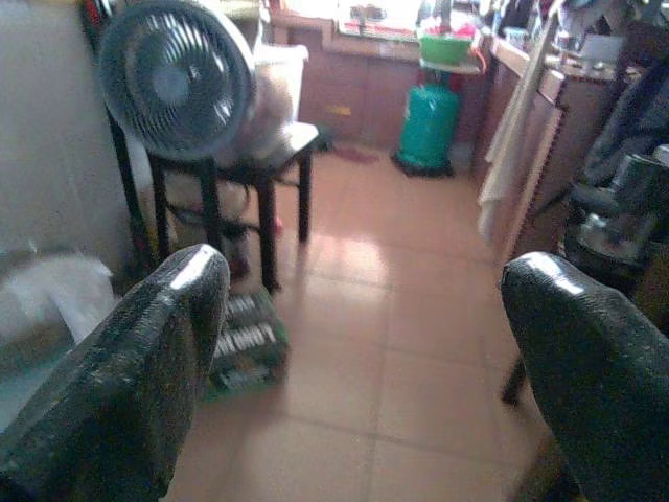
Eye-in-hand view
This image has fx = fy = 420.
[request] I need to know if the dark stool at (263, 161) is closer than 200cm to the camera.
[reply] yes
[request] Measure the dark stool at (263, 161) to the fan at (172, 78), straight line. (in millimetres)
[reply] Taking depth into account, the dark stool at (263, 161) and the fan at (172, 78) are 423mm apart.
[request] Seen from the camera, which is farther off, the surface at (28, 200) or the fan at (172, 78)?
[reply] Of the pair the surface at (28, 200) and the fan at (172, 78), the one farther out is the surface at (28, 200).
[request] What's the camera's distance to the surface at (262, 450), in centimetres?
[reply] In camera coordinates, the surface at (262, 450) has a depth of 88.2cm.
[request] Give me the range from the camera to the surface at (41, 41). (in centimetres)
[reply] The distance between the lens and the surface at (41, 41) is 88.0cm.
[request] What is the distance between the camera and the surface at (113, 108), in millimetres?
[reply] The depth of the surface at (113, 108) is 698mm.
